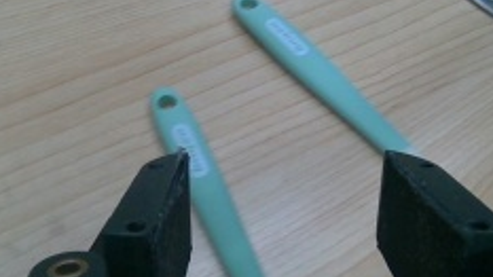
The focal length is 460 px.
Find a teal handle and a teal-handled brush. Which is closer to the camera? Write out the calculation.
Teal handle: at (278, 37), depth ≈ 20.0 cm
Teal-handled brush: at (180, 136), depth ≈ 17.4 cm
Comparison: 17.4 < 20.0
Closer to the camera: teal-handled brush
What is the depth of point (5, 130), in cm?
17.8
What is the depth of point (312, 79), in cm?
19.3
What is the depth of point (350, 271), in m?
0.163
